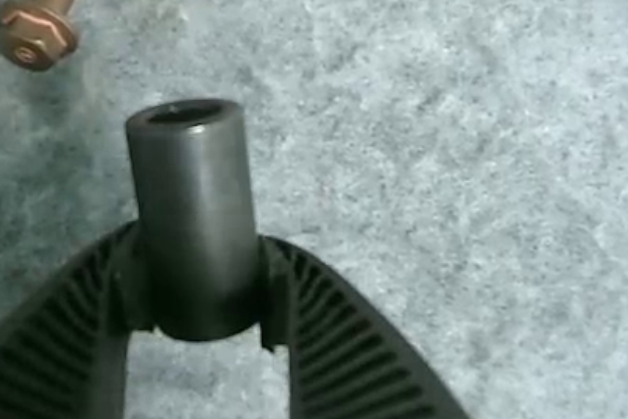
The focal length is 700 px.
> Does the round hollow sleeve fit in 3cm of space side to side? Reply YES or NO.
YES
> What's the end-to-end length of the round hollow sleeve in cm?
4.0
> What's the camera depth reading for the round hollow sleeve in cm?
11.0
